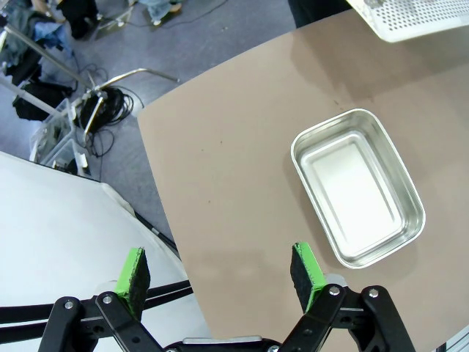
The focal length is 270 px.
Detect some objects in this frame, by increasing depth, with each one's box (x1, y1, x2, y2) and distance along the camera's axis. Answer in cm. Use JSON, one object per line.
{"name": "silver metal tray", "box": [291, 109, 425, 268], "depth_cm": 33.2}
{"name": "clear plastic bin", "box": [43, 139, 96, 179], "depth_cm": 163.0}
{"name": "coiled black cable", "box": [79, 87, 134, 133], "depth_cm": 165.0}
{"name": "clear plastic bin", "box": [29, 98, 77, 164], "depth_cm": 169.8}
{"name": "black bag", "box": [12, 82, 73, 121], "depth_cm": 176.2}
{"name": "black bag", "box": [57, 0, 98, 39], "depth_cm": 178.7}

